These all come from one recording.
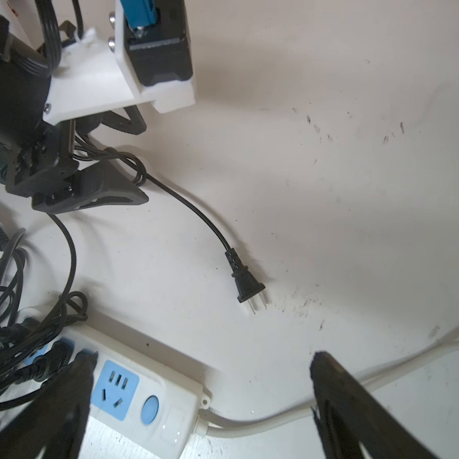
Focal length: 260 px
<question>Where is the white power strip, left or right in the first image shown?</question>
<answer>left</answer>
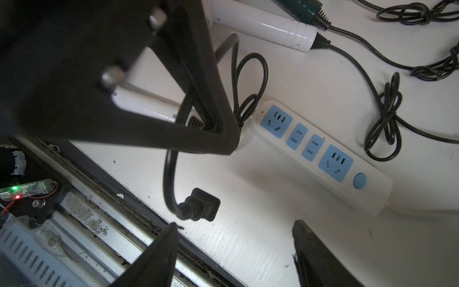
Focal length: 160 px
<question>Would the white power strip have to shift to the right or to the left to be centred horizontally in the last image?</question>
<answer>left</answer>
